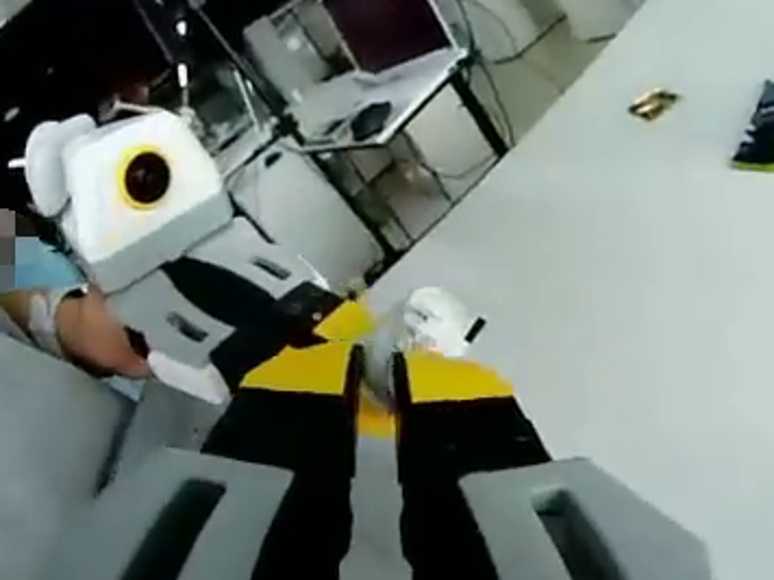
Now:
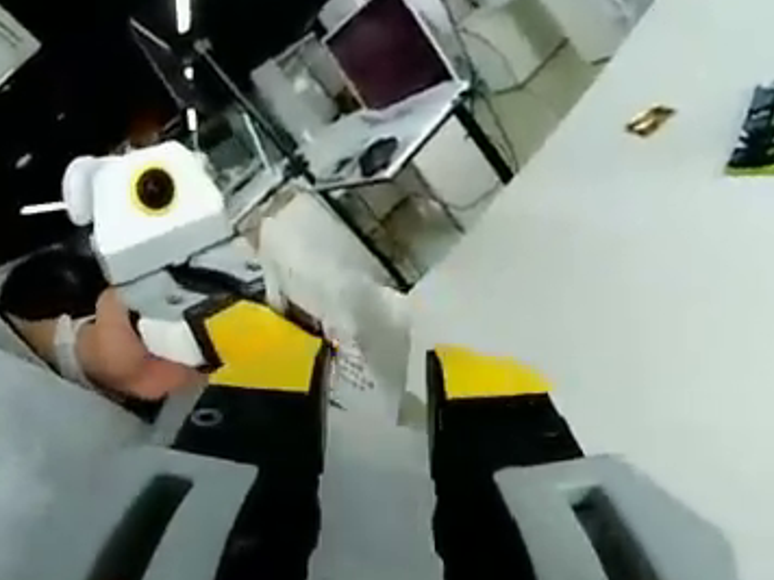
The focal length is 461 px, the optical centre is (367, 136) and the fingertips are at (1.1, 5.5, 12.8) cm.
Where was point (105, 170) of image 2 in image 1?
[88, 152]
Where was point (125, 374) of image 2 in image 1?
[98, 351]
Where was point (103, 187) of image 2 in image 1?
[85, 174]
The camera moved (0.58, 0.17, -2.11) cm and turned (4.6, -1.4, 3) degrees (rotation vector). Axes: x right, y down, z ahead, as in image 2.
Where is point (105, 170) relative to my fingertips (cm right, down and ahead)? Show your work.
Same point in image 1: (88, 152)
Lens distortion: too large to triangulate
Depth by eye ≈ 21.1 cm
Right of the camera ≈ -13.6 cm
Down from the camera ≈ 1.8 cm
Offset = (right, down, depth) − fingertips = (-13.6, 1.8, 21.1) − (1.1, 5.5, 12.8) = (-14.7, -3.7, 8.3) cm
Between the fingers? no
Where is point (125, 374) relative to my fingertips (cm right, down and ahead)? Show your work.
Same point in image 1: (98, 351)
Lens distortion: too large to triangulate
Depth by eye ≈ 23.6 cm
Right of the camera ≈ -15.5 cm
Down from the camera ≈ 15.3 cm
Offset = (right, down, depth) − fingertips = (-15.5, 15.3, 23.6) − (1.1, 5.5, 12.8) = (-16.6, 9.8, 10.8) cm
Between the fingers? no
